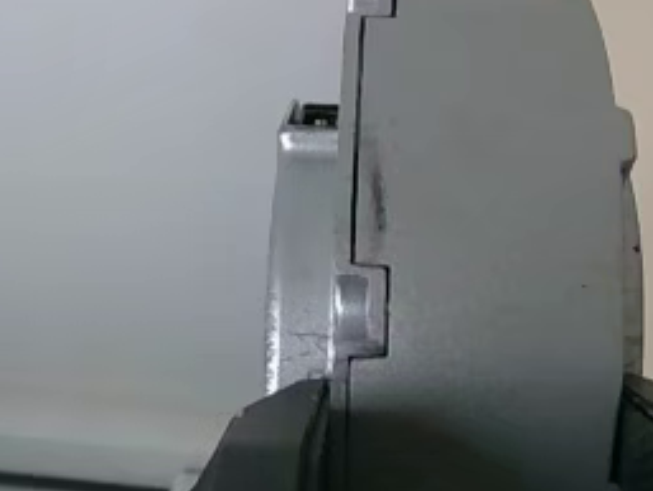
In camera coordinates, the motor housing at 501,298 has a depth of 9.0 centimetres.
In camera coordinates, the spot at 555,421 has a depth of 8.8 centimetres.
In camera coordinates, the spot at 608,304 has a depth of 9.0 centimetres.
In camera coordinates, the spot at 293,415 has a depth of 8.3 centimetres.
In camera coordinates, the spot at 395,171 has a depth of 9.6 centimetres.
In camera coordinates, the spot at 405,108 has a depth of 10.0 centimetres.
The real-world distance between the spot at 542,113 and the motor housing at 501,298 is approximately 2.0 centimetres.
